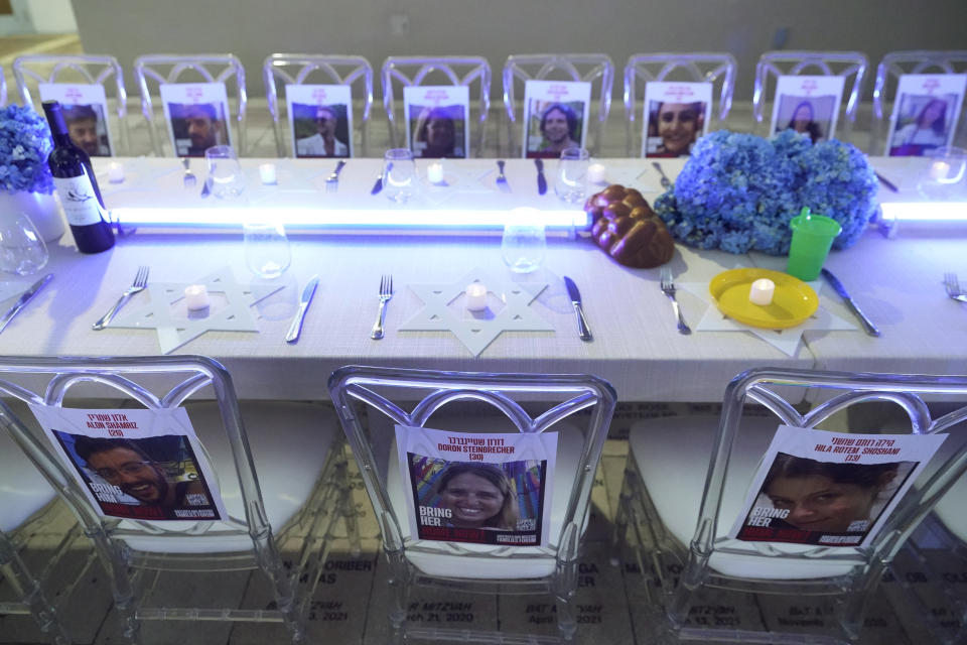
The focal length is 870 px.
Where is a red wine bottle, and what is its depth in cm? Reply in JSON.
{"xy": [78, 187], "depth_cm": 158.2}
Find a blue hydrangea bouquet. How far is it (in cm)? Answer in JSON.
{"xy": [767, 190], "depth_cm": 163.9}
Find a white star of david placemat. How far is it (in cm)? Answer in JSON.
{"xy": [767, 335], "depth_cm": 143.8}
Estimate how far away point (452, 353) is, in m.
1.401
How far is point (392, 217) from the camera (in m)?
1.779
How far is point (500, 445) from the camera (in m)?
1.179
